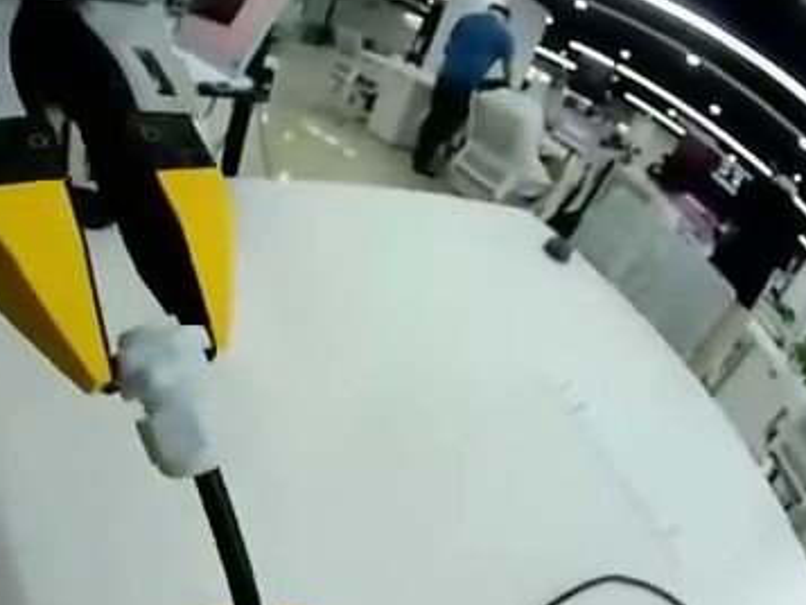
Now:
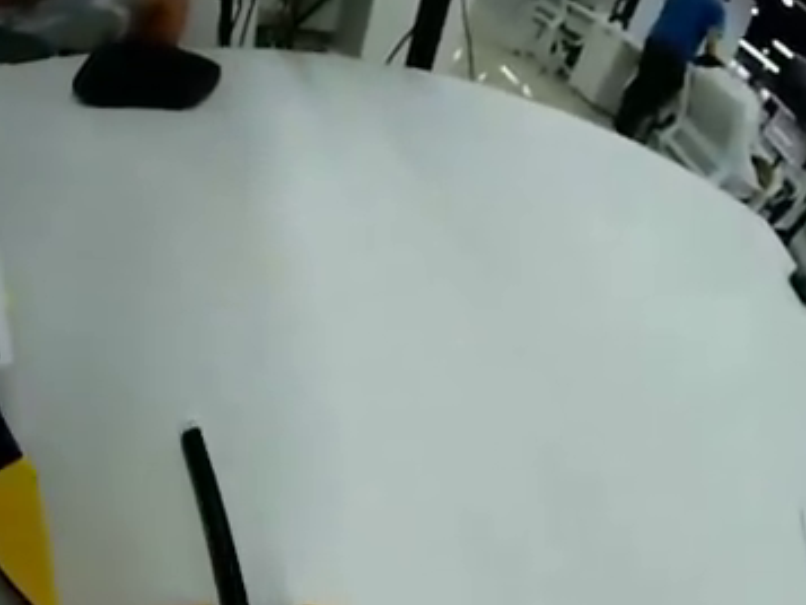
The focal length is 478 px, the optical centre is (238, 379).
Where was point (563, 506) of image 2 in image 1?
[344, 382]
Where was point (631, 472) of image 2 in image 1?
[383, 367]
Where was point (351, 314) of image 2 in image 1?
hidden
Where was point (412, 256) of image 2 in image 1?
[245, 293]
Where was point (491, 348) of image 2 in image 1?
[291, 326]
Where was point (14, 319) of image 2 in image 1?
hidden
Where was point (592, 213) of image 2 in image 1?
[351, 248]
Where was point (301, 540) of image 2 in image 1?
[228, 405]
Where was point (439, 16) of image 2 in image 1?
[241, 133]
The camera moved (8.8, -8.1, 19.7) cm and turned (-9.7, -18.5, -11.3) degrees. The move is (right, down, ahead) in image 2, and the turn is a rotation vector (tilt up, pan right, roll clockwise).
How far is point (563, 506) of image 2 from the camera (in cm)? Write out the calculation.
Same point in image 1: (344, 382)
Lens distortion: too large to triangulate
Estimated depth ≈ 15.3 cm
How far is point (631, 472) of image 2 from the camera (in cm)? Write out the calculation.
Same point in image 1: (383, 367)
Lens distortion: too large to triangulate
Estimated depth ≈ 16.1 cm
